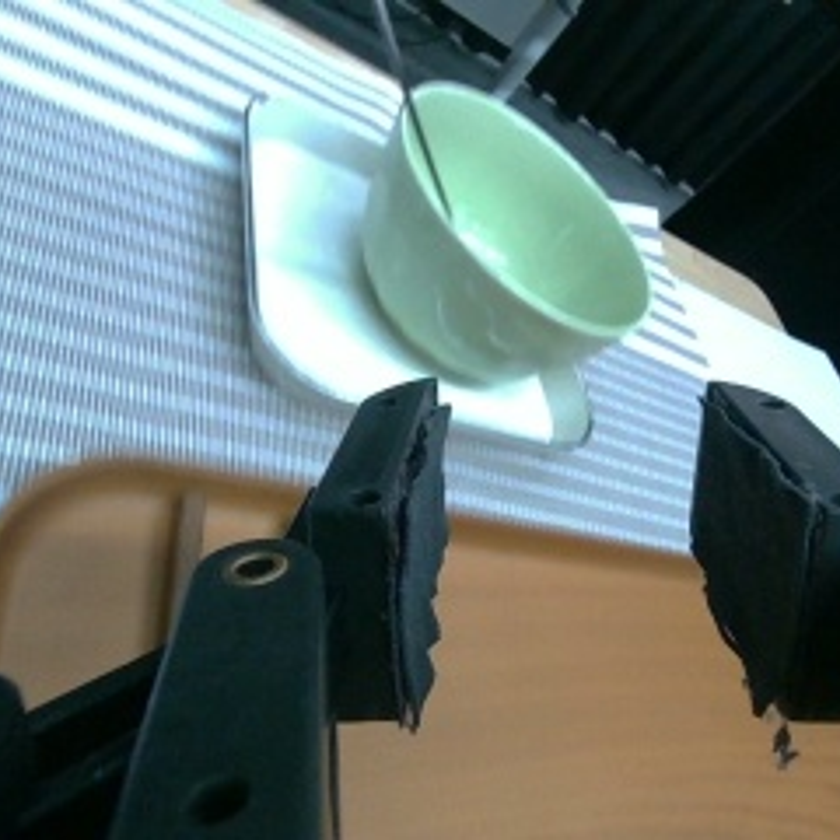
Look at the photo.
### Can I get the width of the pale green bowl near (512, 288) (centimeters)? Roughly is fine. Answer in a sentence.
The width across the pale green bowl near (512, 288) works out to 10 centimeters.

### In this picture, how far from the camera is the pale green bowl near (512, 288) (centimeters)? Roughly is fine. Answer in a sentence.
From the viewpoint of this photo, the pale green bowl near (512, 288) is 24 centimeters away.

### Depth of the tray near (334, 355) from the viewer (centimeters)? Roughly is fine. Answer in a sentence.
In camera coordinates, the tray near (334, 355) has a depth of 27 centimeters.

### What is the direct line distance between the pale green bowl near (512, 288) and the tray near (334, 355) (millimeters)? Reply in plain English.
Straight-line distance, the pale green bowl near (512, 288) to the tray near (334, 355): 72 millimeters.

